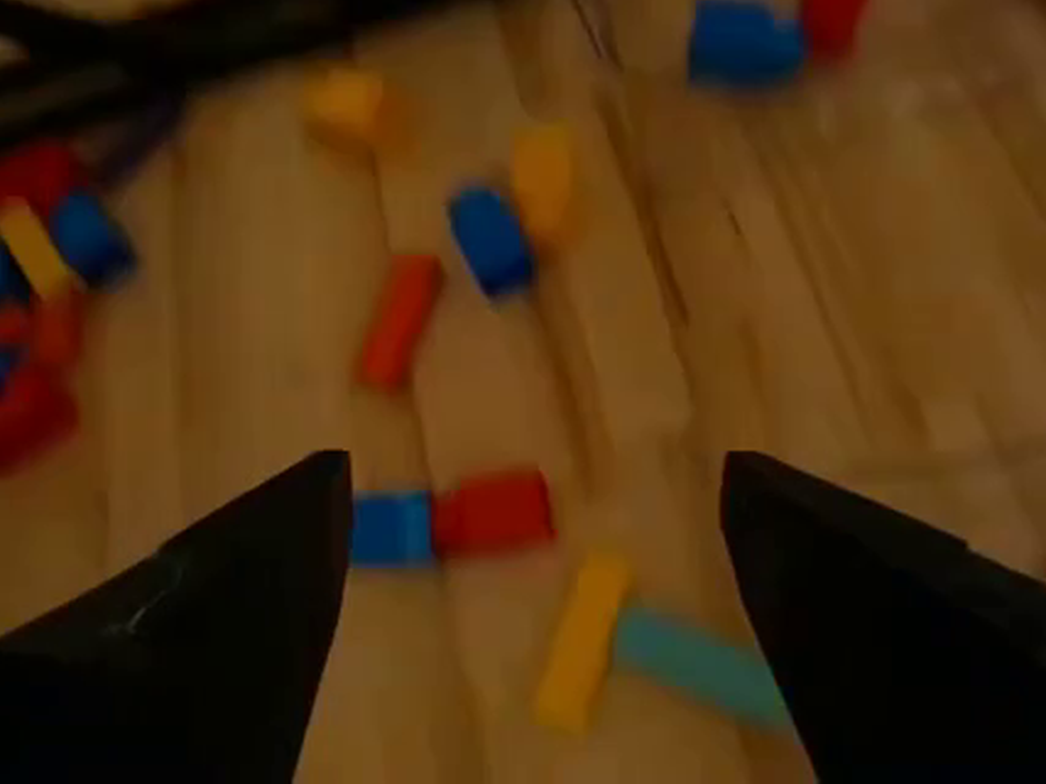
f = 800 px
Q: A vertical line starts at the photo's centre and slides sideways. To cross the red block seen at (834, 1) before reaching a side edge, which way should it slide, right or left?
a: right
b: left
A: a: right
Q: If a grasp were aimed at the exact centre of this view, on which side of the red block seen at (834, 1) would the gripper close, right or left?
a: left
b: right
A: a: left
